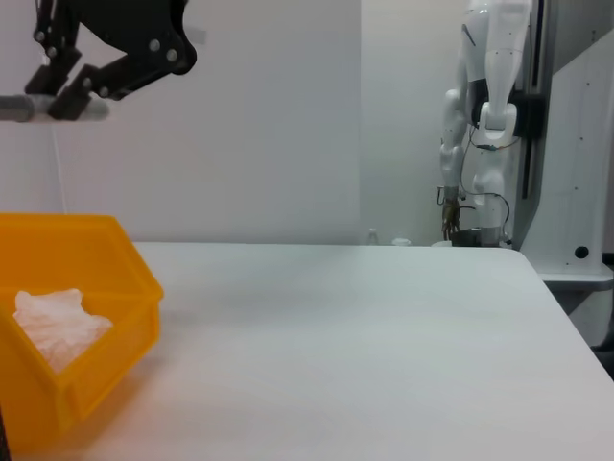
Looking through the camera, the spot at pixel 57,229 is about 448 mm away.
Looking through the camera, the spot at pixel 374,230 is about 2595 mm away.
Looking through the camera, the spot at pixel 255,74 is about 729 mm away.
Looking through the camera, the spot at pixel 608,46 is about 1788 mm away.
Looking through the camera, the spot at pixel 331,229 is about 774 mm away.
